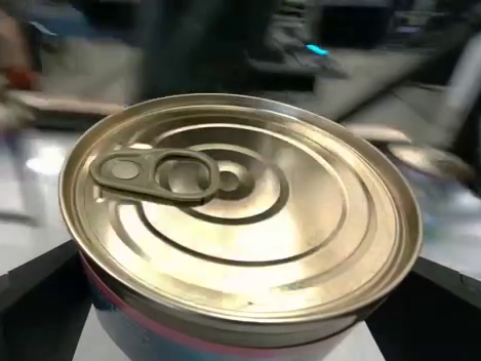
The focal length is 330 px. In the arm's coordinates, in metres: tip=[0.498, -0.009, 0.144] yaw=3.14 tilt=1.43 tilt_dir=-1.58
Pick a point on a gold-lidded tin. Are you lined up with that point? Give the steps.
Gold-lidded tin: pixel (241, 205)
Going straight down, the gripper lands at: (223, 246)
Gap right in the image ≈ 0.000 m
Gap up in the image ≈ -0.019 m, ignoring height (the point only appears above the landing spot because of the viewpoint)
Image right, in the arm's axes = (cos(yaw), sin(yaw)) = (cos(3.14), sin(3.14)) = (-1.000, 0.002)
Image up, in the arm's axes = (-sin(yaw), cos(yaw)) = (-0.002, -1.000)
Move = gap right × image right + gap up × image up = 0.000 × (-1.000, 0.002) + (-0.019) × (-0.002, -1.000) = (0.000, 0.019) m
New position = tip + move = (0.498, -0.009) + (0.000, 0.019) = (0.498, 0.010) m
Length of the move = √(0.000² + 0.019²) = 0.019 m
Lined up (within 0.02 m)? 0.019 < 0.02, so yes
